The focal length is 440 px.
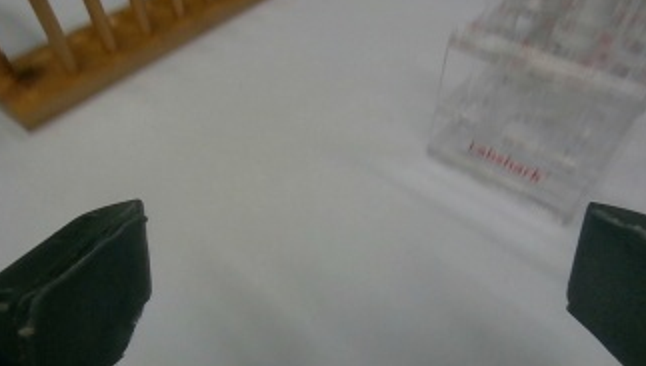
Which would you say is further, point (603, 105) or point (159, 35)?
point (159, 35)

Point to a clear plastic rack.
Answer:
(551, 103)

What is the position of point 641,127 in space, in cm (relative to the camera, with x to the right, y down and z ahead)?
(18.6, -3.3, 25.7)

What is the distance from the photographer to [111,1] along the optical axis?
389 millimetres

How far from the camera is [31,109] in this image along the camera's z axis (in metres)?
0.259

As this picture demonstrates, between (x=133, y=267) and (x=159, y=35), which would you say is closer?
(x=133, y=267)

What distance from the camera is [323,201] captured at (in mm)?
222

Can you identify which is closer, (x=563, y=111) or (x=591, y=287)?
(x=591, y=287)

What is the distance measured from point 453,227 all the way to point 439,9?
0.747ft

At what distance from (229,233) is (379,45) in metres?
0.193

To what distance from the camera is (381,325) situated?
17.6 centimetres

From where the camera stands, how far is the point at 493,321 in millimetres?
176

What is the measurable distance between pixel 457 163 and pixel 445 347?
101mm

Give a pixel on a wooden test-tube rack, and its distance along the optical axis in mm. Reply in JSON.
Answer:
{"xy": [105, 29], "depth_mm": 283}

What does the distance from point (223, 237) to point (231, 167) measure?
4.8 cm

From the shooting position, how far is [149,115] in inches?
10.83

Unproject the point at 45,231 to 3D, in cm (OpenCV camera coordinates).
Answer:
(-13.9, 2.4, 21.2)

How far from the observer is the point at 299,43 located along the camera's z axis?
1.085ft

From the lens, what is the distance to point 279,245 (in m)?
0.204
